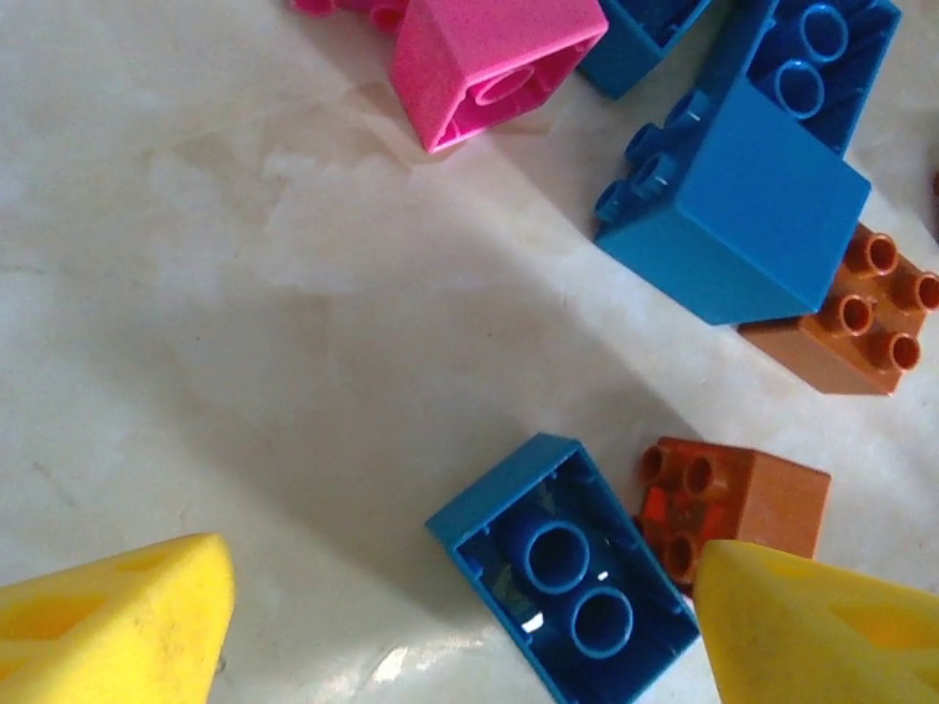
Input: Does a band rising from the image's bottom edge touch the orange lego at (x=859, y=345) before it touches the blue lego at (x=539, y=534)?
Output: no
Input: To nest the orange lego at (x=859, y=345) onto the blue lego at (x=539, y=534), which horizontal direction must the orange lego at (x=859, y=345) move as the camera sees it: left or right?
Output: left
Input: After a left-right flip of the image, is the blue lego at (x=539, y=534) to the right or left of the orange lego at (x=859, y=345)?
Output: right
